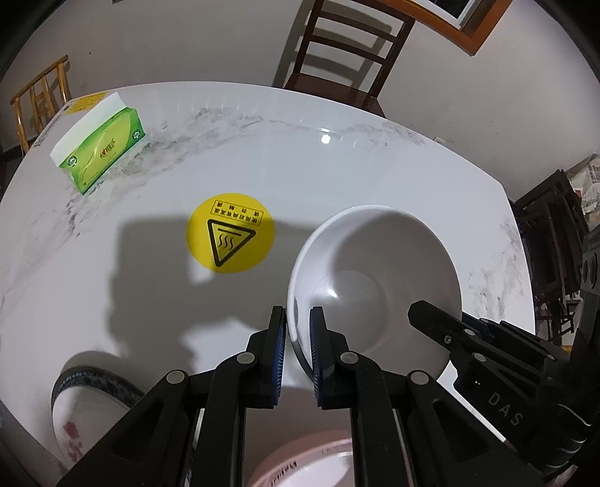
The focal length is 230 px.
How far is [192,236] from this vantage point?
0.761 ft

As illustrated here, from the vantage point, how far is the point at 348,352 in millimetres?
80

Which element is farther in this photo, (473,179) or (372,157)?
(473,179)

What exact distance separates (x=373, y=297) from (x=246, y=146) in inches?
10.15

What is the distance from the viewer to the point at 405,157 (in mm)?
367

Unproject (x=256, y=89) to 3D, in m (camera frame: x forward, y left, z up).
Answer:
(0.354, 0.081, 0.316)

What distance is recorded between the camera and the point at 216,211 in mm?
249

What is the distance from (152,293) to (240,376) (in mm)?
187

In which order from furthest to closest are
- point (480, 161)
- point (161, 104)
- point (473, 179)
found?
1. point (480, 161)
2. point (473, 179)
3. point (161, 104)

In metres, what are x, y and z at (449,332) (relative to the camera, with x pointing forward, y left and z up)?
(0.107, -0.087, -0.045)

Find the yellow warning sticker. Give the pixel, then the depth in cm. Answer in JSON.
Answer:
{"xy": [231, 233], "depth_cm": 24.3}

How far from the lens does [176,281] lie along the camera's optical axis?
0.694ft

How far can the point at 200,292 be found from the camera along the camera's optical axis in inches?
8.43

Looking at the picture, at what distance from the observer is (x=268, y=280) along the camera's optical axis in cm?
23.4

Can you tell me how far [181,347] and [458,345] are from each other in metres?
0.225

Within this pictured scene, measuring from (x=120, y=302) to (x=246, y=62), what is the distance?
3.244 ft

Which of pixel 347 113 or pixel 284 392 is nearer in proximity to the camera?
pixel 284 392

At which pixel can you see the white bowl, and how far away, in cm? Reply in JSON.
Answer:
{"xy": [375, 281], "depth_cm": 16.8}

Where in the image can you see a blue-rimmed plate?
[94,390]

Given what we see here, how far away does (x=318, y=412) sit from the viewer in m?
0.195
